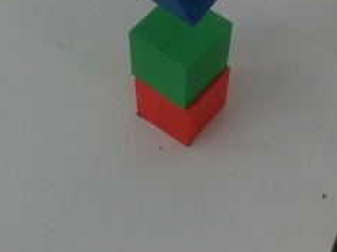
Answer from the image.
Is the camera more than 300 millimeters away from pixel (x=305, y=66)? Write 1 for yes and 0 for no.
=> 1
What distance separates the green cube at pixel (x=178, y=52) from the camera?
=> 428 millimeters
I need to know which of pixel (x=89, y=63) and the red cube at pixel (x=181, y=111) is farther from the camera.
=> pixel (x=89, y=63)
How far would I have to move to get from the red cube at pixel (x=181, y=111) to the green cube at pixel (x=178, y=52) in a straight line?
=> 55 millimeters
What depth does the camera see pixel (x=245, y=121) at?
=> 519 millimeters
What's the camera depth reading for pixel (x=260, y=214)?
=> 479 millimeters
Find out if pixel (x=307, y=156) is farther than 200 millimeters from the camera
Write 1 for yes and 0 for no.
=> 1
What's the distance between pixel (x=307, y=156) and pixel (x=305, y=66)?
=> 83 millimeters
